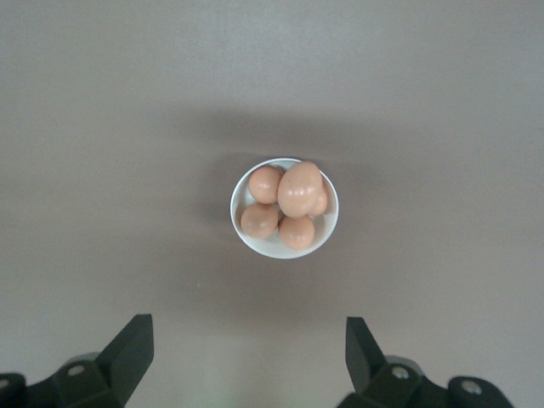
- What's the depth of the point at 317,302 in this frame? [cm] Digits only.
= 46.2
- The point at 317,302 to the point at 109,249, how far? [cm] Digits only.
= 29.0
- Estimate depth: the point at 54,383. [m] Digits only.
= 0.100
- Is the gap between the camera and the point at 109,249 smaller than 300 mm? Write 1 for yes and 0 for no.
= 0
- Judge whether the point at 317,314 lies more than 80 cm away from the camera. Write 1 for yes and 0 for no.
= 0
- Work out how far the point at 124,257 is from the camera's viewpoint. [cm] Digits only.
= 43.6
